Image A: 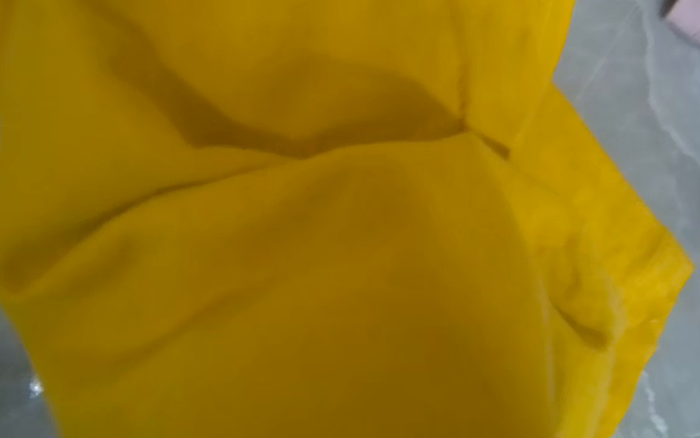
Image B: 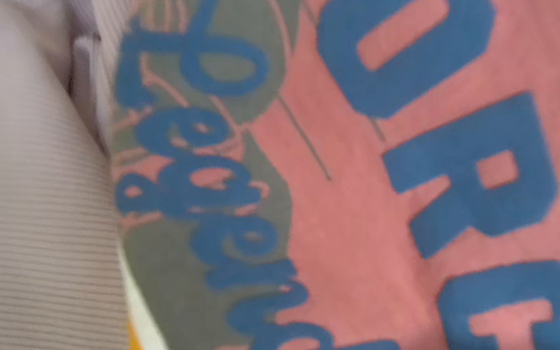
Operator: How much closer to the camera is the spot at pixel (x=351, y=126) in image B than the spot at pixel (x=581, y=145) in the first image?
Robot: 7.6 cm
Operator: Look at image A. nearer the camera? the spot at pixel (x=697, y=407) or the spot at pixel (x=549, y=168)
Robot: The spot at pixel (x=549, y=168)
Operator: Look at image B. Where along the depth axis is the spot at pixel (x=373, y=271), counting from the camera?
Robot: Roughly 6.8 cm
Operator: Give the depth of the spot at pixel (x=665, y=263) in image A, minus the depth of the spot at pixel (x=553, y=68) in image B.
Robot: 9.5 cm
